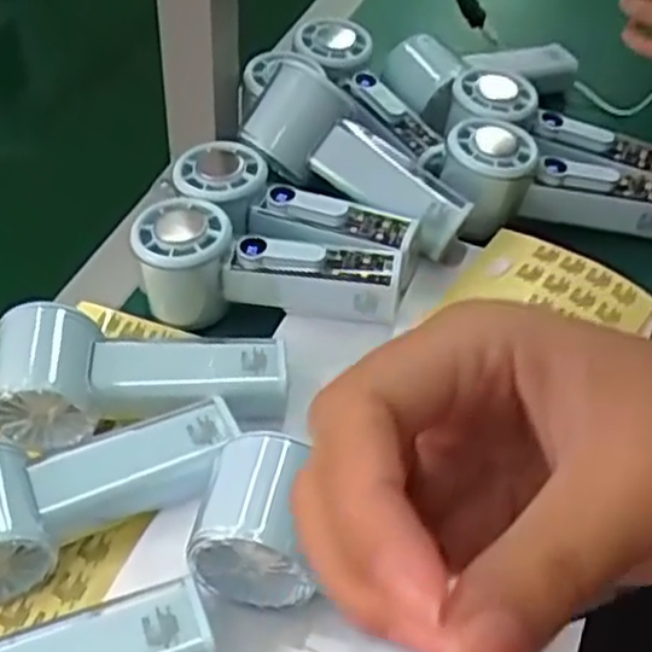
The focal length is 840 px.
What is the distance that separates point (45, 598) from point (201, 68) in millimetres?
339

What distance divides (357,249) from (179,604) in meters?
0.23

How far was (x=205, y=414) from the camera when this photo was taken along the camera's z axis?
40.3 centimetres

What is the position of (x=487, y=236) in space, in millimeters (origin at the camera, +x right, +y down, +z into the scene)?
(105, -59, 573)

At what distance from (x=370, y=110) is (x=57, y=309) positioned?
0.922 ft

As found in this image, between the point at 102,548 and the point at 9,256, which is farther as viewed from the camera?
the point at 9,256

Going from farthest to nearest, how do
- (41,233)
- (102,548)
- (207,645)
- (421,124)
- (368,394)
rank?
(41,233)
(421,124)
(102,548)
(207,645)
(368,394)

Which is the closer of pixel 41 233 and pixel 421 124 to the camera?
pixel 421 124

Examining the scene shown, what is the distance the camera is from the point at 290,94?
1.791ft

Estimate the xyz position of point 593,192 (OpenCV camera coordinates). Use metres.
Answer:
(0.171, -0.085, 0.568)

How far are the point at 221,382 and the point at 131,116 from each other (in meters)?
0.61

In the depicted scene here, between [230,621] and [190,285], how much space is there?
0.20 meters

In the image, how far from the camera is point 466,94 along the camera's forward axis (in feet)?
1.92

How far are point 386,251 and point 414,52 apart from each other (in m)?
0.21

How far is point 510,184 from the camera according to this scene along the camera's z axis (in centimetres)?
54.4

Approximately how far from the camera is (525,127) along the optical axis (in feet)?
1.92

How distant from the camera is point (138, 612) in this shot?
0.33 m

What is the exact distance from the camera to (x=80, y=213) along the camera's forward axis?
1.01 m

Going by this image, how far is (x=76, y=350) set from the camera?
416 mm

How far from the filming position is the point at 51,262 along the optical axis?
1.04 metres

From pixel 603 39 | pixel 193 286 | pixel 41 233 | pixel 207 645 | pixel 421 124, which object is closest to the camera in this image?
pixel 207 645

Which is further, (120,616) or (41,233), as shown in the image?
(41,233)

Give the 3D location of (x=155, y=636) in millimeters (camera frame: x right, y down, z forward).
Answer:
(-69, 125, 327)
